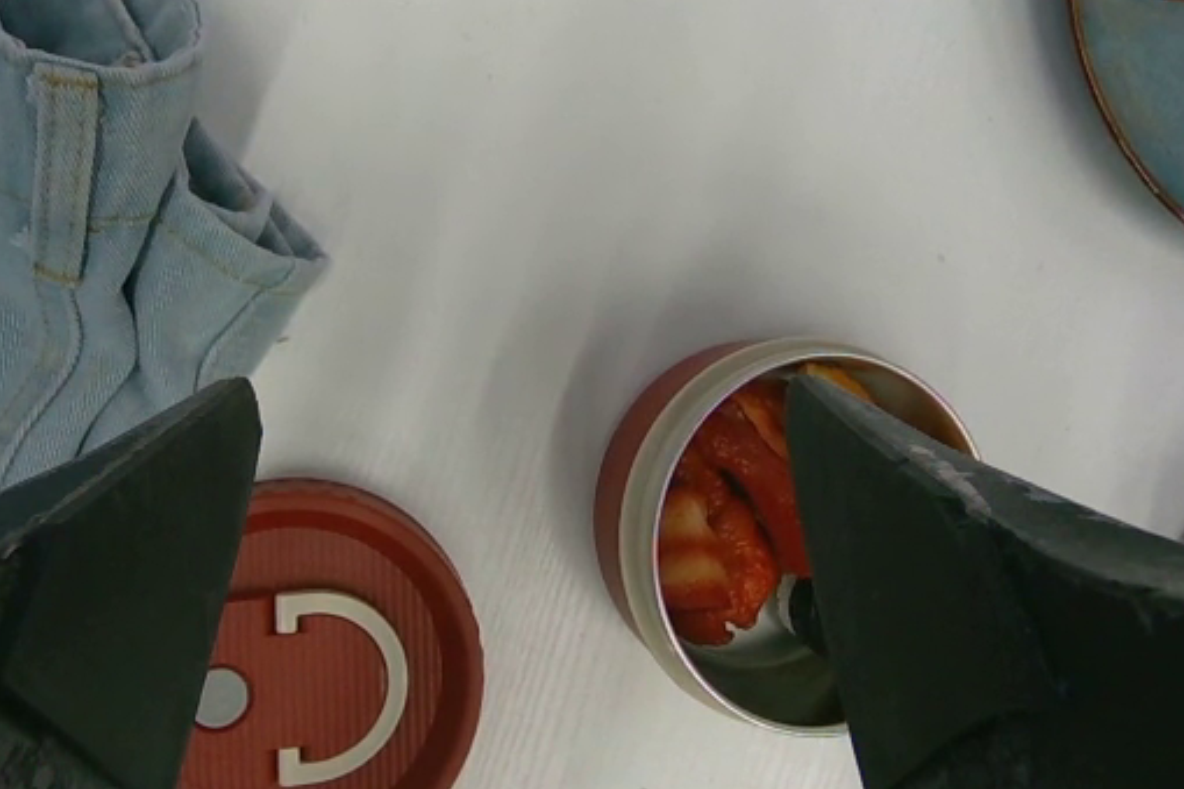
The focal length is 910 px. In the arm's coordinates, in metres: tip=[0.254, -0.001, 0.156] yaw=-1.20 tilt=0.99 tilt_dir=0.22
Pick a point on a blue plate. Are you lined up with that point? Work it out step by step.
Blue plate: at (1171, 66)
Spot straight below the gripper: (423, 381)
Gap right in the image: about 0.291 m
Gap up in the image: about 0.119 m
Image right, in the arm's axes = (cos(yaw), sin(yaw)) = (cos(-1.20), sin(-1.20)) = (0.362, -0.932)
Image up, in the arm's axes = (-sin(yaw), cos(yaw)) = (0.932, 0.362)
Move = gap right * image right + gap up * image up = 0.291 * (0.362, -0.932) + 0.119 * (0.932, 0.362) = (0.216, -0.228) m
New position = tip + move = (0.254, -0.001) + (0.216, -0.228) = (0.470, -0.229) m
Distance to move = sqrt(0.216^2 + (-0.228)^2) = 0.314 m
Lined up (within 0.02 m)? 0.314 >= 0.02, so no
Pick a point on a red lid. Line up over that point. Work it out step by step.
Red lid: at (338, 713)
Spot straight below the gripper: (423, 381)
Gap right in the image: about -0.026 m
Gap up in the image: about -0.094 m
Image right, in the arm's axes = (cos(yaw), sin(yaw)) = (cos(-1.20), sin(-1.20)) = (0.362, -0.932)
Image up, in the arm's axes = (-sin(yaw), cos(yaw)) = (0.932, 0.362)
Move = gap right * image right + gap up * image up = -0.026 * (0.362, -0.932) + (-0.094) * (0.932, 0.362) = (-0.097, -0.010) m
New position = tip + move = (0.254, -0.001) + (-0.097, -0.010) = (0.157, -0.011) m
Distance to move = sqrt((-0.097)^2 + (-0.010)^2) = 0.098 m
Lined up to begin with (within 0.02 m)? 0.098 >= 0.02, so no
